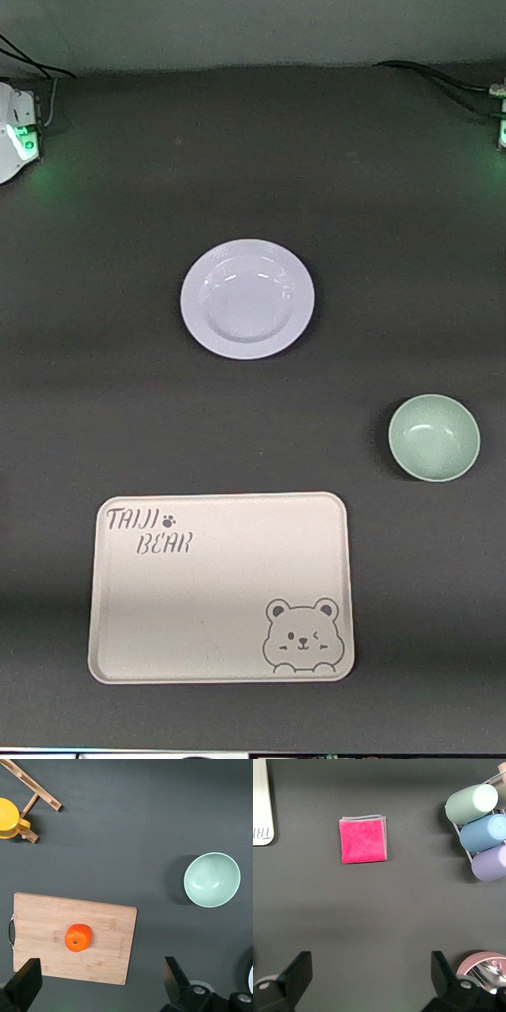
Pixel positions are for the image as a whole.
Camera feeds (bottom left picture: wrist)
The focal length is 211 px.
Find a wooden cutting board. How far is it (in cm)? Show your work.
Location: (39, 921)
Edge pixels: (15, 931), (131, 947)
Size in pixels = √((131 − 15)² + (947 − 931)²) = 117 px
Real size ≈ 33.0 cm
Distance from the camera = focal length × real size ÷ size in pixels = 211 × 33.0 ÷ 117 = 59.5 cm
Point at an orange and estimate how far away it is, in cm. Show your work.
Location: (79, 937)
Edge pixels: (78, 924), (78, 952)
Size in pixels = 952 − 924 = 28 px
Real size ≈ 7.1 cm
Distance from the camera = focal length × real size ÷ size in pixels = 211 × 7.1 ÷ 28 = 53.5 cm
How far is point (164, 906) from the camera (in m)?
0.578
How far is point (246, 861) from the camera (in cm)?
54.9
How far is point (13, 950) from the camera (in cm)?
60.5
